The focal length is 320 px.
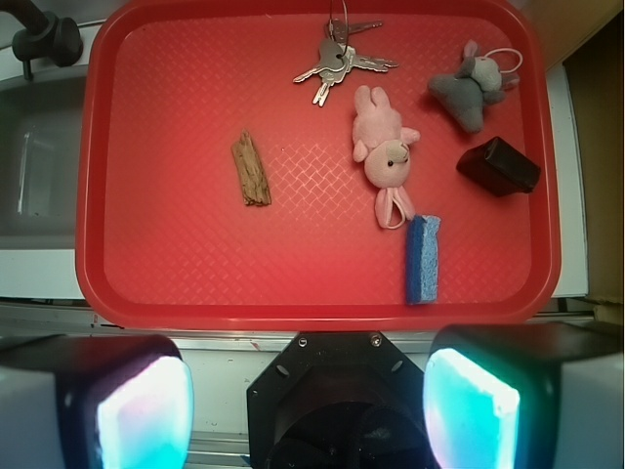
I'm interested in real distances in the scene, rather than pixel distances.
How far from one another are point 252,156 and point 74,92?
0.21 meters

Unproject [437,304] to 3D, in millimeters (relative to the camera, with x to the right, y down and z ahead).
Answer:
(119, 55, 271)

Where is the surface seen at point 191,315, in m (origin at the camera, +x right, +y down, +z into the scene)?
(-0.088, 0.064, 0.270)

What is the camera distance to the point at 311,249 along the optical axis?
0.28 meters

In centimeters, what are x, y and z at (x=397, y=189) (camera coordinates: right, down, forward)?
(8.4, -4.2, 26.7)

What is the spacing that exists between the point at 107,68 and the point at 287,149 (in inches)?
7.60

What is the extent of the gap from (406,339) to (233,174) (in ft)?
0.68

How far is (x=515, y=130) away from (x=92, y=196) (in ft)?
1.27

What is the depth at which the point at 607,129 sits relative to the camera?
248mm

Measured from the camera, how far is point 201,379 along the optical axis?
11.14 inches

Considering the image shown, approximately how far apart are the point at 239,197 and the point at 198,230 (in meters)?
0.05

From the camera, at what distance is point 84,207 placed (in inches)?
10.90

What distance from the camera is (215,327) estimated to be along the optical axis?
0.875 ft

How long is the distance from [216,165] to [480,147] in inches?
8.86

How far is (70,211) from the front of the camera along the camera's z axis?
1.007 ft

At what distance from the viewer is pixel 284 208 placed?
28.3 cm

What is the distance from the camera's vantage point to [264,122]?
0.950 ft

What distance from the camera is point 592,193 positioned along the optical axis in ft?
0.88
